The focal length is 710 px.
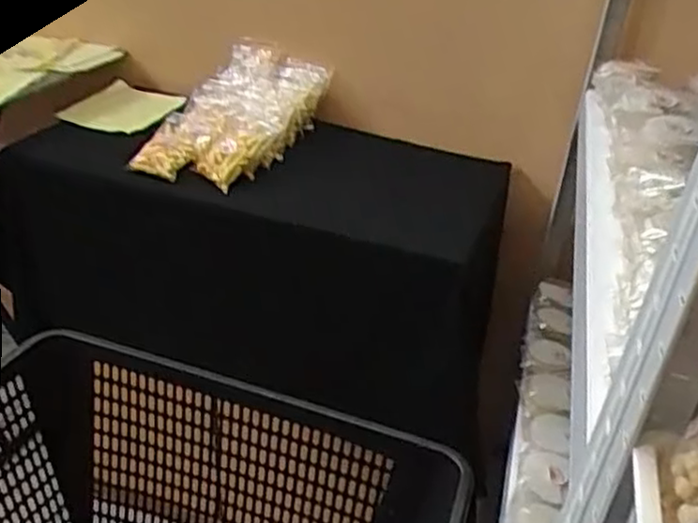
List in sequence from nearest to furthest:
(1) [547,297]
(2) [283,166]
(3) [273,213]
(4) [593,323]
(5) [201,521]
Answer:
1. (4) [593,323]
2. (5) [201,521]
3. (3) [273,213]
4. (2) [283,166]
5. (1) [547,297]

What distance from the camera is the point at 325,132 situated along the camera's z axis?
1294 mm

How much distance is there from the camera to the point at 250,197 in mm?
1080

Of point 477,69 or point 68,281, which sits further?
point 68,281

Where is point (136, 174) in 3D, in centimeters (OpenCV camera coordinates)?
(-32.9, -13.4, 109.7)

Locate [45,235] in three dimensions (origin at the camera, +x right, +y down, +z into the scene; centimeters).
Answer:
(-53.9, -4.6, 125.9)

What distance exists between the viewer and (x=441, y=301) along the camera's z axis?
118.7 centimetres

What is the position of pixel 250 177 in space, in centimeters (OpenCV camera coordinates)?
(-15.6, -13.4, 113.0)

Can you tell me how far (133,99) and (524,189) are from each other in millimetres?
848

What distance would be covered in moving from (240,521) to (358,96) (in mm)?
756

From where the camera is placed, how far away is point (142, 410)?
0.892 m

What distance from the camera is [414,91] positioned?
1176 mm

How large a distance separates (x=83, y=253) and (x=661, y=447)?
3.668ft

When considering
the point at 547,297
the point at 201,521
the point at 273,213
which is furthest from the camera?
the point at 547,297

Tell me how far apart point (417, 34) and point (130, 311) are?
0.745m

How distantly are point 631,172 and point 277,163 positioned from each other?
0.633 m

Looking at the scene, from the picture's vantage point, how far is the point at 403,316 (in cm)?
124.1

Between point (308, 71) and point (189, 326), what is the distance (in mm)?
530

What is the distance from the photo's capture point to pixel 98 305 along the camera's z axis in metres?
1.358

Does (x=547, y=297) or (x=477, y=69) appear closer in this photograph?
(x=477, y=69)

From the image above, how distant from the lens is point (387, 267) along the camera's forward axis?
1104mm

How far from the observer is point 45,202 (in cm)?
120.3
